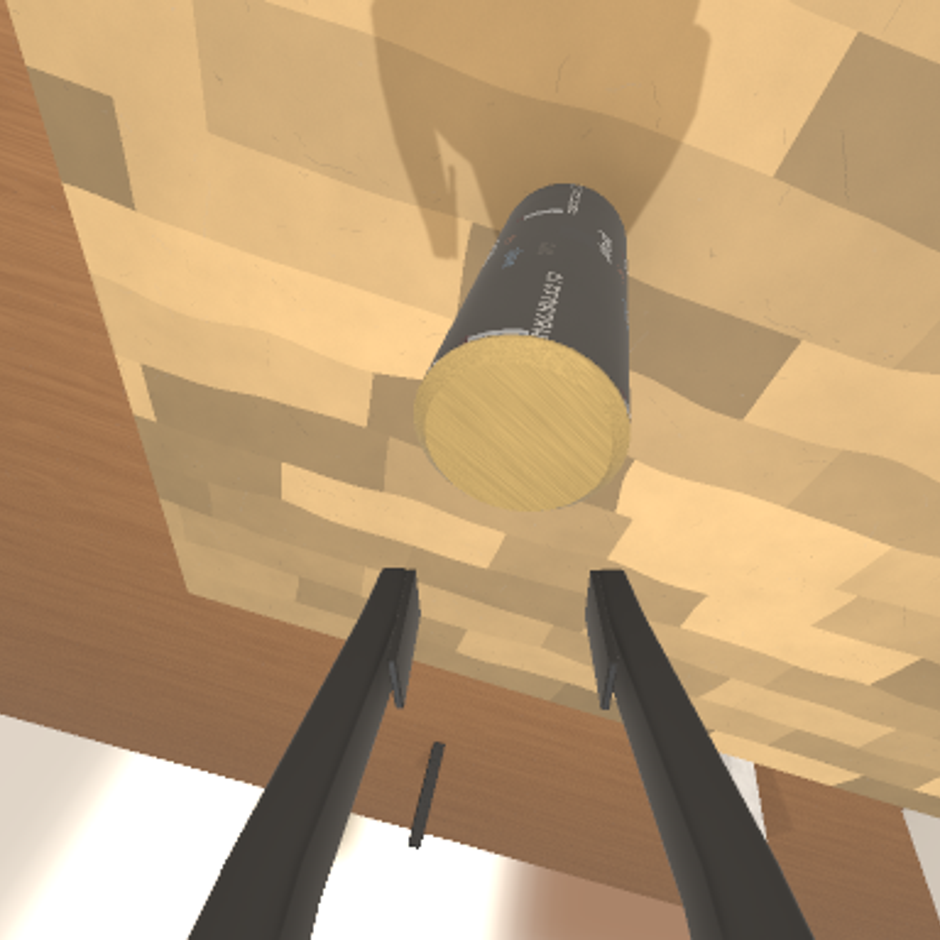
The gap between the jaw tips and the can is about 74 millimetres.
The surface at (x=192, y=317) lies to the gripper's left.
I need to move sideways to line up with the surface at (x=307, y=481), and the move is 135 millimetres to the left.
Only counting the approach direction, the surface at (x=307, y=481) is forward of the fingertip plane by 184 millimetres.
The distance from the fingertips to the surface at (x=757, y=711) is 418 millimetres.
